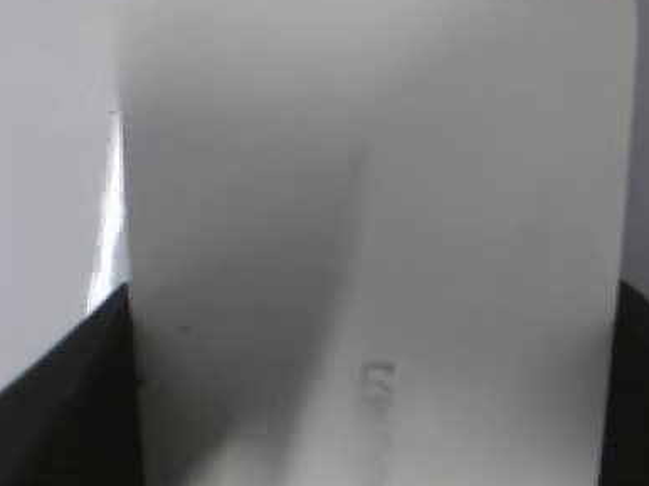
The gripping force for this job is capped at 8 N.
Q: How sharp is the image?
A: Blurry and out of focus
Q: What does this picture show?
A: A blurry close-up of a smooth, pale grey surface with faint markings near the bottom, flanked by dark shapes at the lower left and right.
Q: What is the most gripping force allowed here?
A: 8 N
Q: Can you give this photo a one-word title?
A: Closeup
Q: How far is the point seen at (375, 226) from me, looking through this camera in centimetres? Answer in a sentence.
A: The point seen at (375, 226) has a depth from the camera of 9.6 centimetres.
